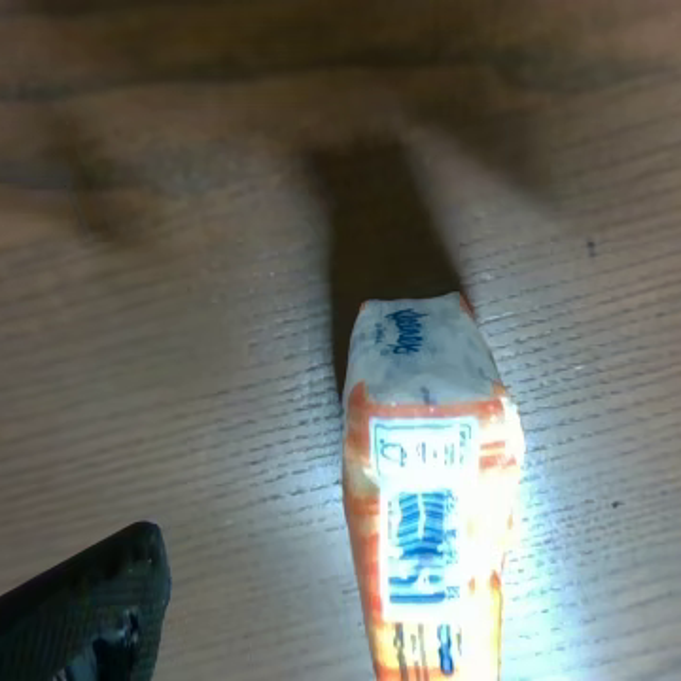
How much does the wrist need to advance for the fingertips to be even with the orange-and-white tissue pack located at <436, 445>? No need to be exact.
14 mm.
aim check on the orange-and-white tissue pack located at <436, 445>, tolerance 26 mm
Return a boolean.
True
